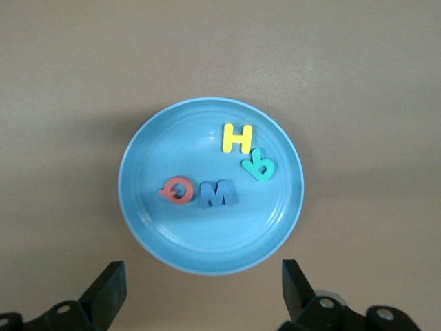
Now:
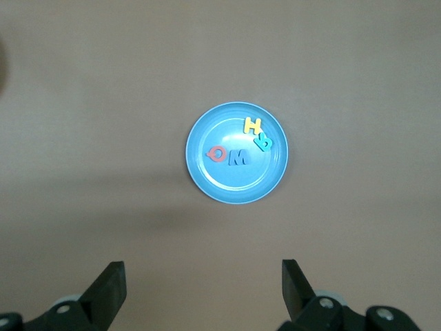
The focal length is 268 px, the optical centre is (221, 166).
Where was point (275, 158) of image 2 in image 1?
[282, 191]
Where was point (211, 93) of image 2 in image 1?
[159, 80]
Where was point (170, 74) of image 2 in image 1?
[78, 49]
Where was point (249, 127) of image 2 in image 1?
[231, 142]
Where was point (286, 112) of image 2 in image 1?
[299, 109]
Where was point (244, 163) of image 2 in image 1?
[227, 203]
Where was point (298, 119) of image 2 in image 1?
[320, 120]
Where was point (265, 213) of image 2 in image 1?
[266, 278]
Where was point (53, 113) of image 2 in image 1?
out of view
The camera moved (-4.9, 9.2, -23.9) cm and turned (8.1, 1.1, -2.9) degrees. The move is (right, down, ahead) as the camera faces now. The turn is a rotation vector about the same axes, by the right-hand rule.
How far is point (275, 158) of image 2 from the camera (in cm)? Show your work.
Same point in image 1: (282, 191)
Lens distortion: small
Corrected for the turn = (282, 191) rotated by (-8.1, -1.1, 2.9) degrees = (276, 233)
Disparity in y = 233 - 158 = 75 px
Pixels from centre = 233 - 166 = 67 px
Depth = (focal length · move down - pixels from centre · move ahead) / disparity = (268 · 9.2 - 67 · (-23.9)) / 75 = (2465.6 - (-1601.3)) / 75 = 4066.9 / 75 = 54.2 cm
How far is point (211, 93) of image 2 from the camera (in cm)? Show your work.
Same point in image 1: (159, 80)
Lens distortion: small
Corrected for the turn = (159, 80) rotated by (-8.1, -1.1, 2.9) degrees = (159, 117)
Disparity in x = 159 - 211 = -52 px
Pixels from centre = 159 - 221 = -62 px
Depth = (focal length · move right - pixels from centre · move ahead) / disparity = (268 · (-4.9) - (-62) · (-23.9)) / (-52) = (-1313.2 - 1481.8) / (-52) = -2795 / (-52) = 53.8 cm
